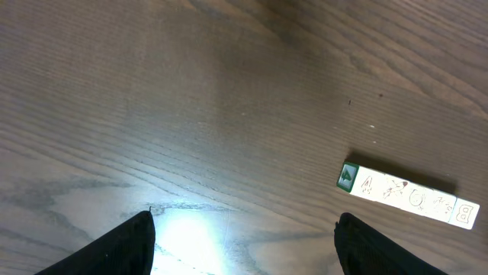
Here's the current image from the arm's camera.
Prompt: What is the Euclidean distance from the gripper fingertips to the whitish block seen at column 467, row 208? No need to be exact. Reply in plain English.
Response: About 30 cm from the whitish block seen at column 467, row 208.

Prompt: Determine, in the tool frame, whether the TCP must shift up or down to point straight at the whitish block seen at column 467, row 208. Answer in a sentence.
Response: In the gripper's frame, pointing straight at the whitish block seen at column 467, row 208 requires the gripper to move down.

